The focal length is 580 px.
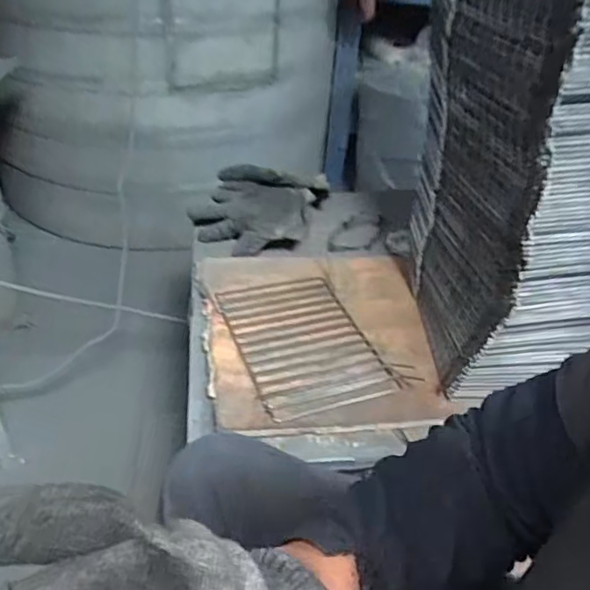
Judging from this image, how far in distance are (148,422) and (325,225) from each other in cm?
65.2

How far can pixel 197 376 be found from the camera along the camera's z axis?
0.78 metres

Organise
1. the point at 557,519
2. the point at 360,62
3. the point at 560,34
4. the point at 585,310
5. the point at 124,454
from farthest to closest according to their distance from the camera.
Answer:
the point at 360,62, the point at 124,454, the point at 585,310, the point at 560,34, the point at 557,519

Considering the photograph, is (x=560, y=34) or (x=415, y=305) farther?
(x=415, y=305)

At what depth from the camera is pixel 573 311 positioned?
721 mm

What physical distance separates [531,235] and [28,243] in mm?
1674

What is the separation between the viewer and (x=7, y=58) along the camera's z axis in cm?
149.6

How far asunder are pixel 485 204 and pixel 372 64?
5.842 ft

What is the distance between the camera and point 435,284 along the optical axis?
0.85m

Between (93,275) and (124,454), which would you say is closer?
(124,454)

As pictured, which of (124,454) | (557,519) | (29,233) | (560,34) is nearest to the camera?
(557,519)

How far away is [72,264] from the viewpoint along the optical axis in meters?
1.90

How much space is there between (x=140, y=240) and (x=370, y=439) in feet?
3.98

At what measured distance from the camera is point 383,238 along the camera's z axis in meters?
1.08

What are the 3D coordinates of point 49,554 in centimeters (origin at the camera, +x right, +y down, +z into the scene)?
(-9.2, 9.7, 21.6)

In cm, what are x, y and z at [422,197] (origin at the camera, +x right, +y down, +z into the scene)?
(19.7, -14.9, 88.8)

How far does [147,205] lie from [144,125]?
22.1cm

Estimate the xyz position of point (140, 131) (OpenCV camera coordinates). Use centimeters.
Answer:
(-43.8, -46.5, 163.9)

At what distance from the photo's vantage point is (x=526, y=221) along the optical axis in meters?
0.65

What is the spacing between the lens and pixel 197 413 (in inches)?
28.65

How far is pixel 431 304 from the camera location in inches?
33.76

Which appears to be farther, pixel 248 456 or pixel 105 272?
pixel 105 272

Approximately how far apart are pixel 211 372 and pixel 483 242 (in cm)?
39.7
